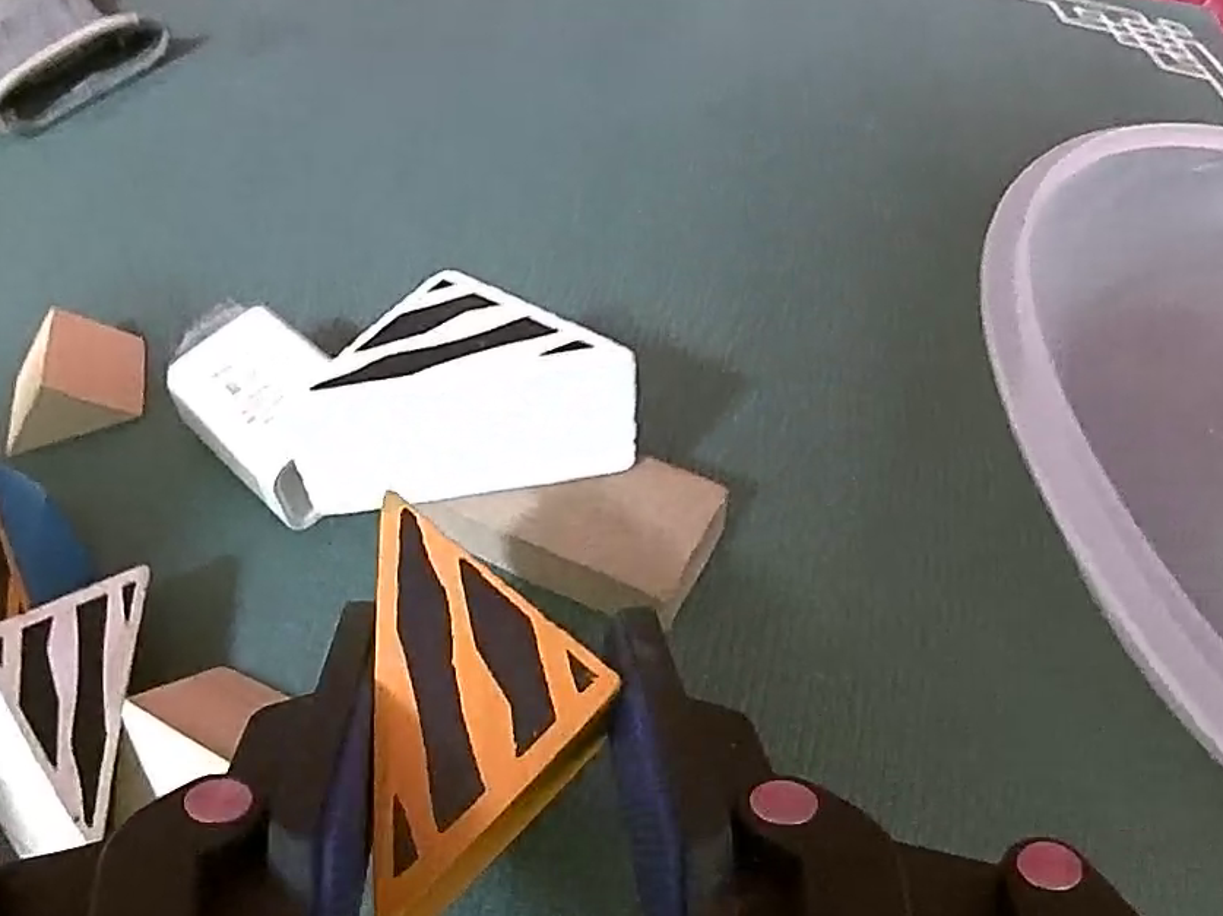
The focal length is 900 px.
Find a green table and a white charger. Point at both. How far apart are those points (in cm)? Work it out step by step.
Green table: at (785, 222), depth ≈ 23.5 cm
White charger: at (241, 415), depth ≈ 17.4 cm
Offset across the image ≈ 13.9 cm
Depth offset = 23.5 - 17.4 = 6.1 cm
Straight-line distance = sqrt(offset across the image^2 + depth offset^2) = sqrt(13.9^2 + 6.1^2) = 15.2 cm
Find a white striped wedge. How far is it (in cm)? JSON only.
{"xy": [491, 384], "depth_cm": 14.4}
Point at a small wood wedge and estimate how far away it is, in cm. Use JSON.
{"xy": [75, 380], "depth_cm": 20.0}
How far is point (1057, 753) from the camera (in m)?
0.12
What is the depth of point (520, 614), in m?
0.11
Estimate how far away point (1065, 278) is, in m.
0.18
